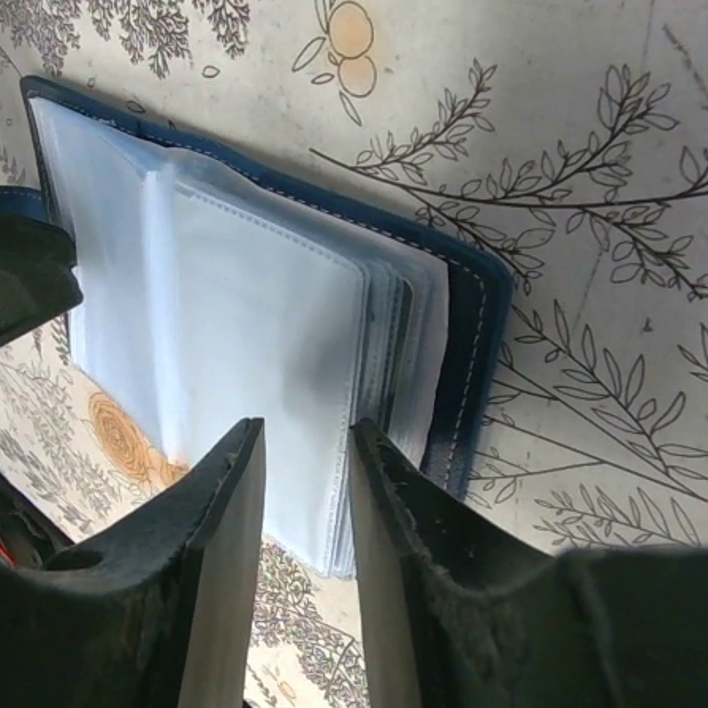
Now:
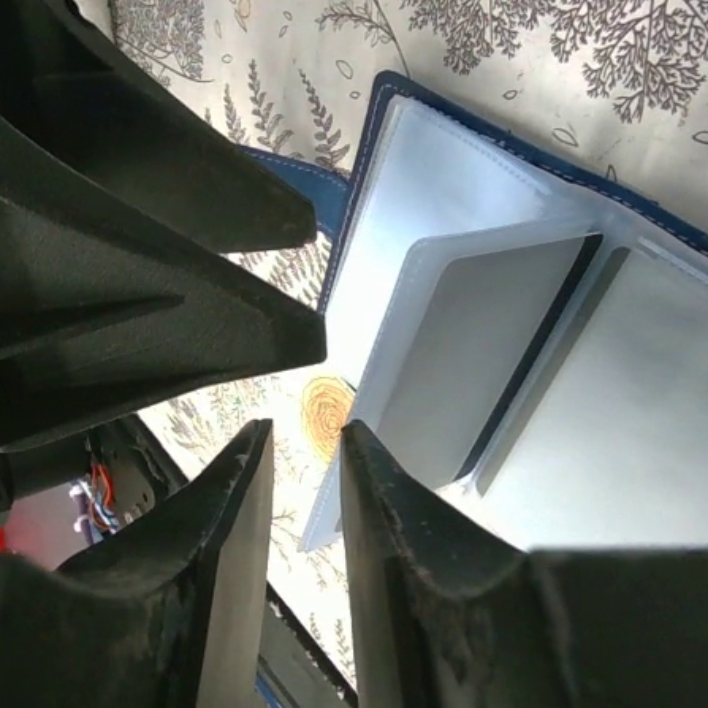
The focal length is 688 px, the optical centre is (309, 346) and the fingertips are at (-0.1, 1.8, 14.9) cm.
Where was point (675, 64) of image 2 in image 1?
[167, 13]
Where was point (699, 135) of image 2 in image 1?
[205, 71]
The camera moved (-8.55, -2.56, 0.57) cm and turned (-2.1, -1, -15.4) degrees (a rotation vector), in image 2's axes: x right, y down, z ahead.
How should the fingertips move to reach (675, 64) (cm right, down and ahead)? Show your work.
In image 1: (167, 13)
Lens distortion: small
Corrected for the turn = (167, 13) rotated by (2.1, 1, 15.4) degrees = (275, -42)
Shift in x = 275 - 675 = -400 px
Pixels from centre = 275 - 309 = -34 px
Depth = (focal length * move right - pixels from centre * move ahead) / shift = (688 * (-8.55) - (-34) * 0.57) / (-400) = (-5882.4 - (-19.38)) / (-400) = -5863.02 / (-400) = 14.7 cm
Right of the camera = (x - centre x) * depth / focal length = (675 - 309) * 14.7 / 688 = 7.8 cm
Down from the camera = (y - centre y) * depth / focal length = (64 - 346) * 14.7 / 688 = -6.0 cm
Offset = (right, down, depth) - fingertips = (7.8, -6.0, 14.7) - (-0.1, 1.8, 14.9) = (7.9, -7.8, -0.2) cm
Is that point where the fingertips would close? no
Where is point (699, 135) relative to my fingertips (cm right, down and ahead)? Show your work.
In image 1: (205, 71)
Lens distortion: small
Corrected for the turn = (205, 71) rotated by (2.1, 1, 15.4) degrees = (297, 26)
Shift in x = 297 - 699 = -402 px
Pixels from centre = 297 - 309 = -12 px
Depth = (focal length * move right - pixels from centre * move ahead) / shift = (688 * (-8.55) - (-12) * 0.57) / (-402) = (-5882.4 - (-6.84)) / (-402) = -5875.56 / (-402) = 14.6 cm
Right of the camera = (x - centre x) * depth / focal length = (699 - 309) * 14.6 / 688 = 8.3 cm
Down from the camera = (y - centre y) * depth / focal length = (135 - 346) * 14.6 / 688 = -4.5 cm
Offset = (right, down, depth) - fingertips = (8.3, -4.5, 14.6) - (-0.1, 1.8, 14.9) = (8.4, -6.3, -0.3) cm
Is that point where the fingertips would close? no
